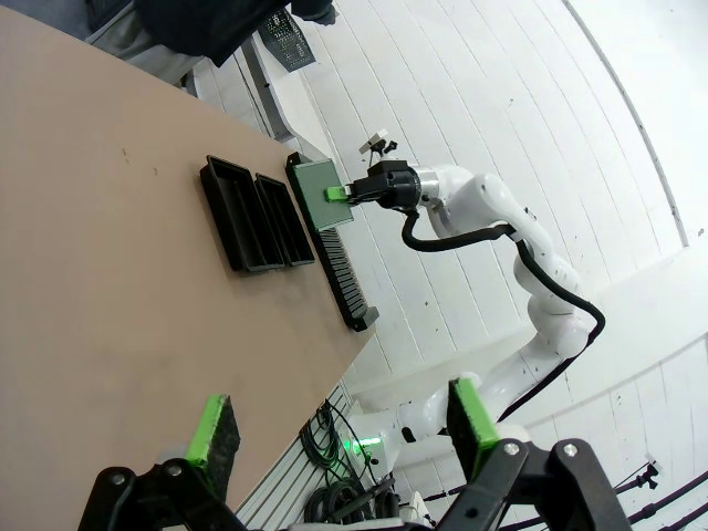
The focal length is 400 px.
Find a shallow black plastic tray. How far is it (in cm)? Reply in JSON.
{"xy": [279, 205], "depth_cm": 80.7}
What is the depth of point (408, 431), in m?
1.044
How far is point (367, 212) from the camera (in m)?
2.151
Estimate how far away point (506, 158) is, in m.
1.997
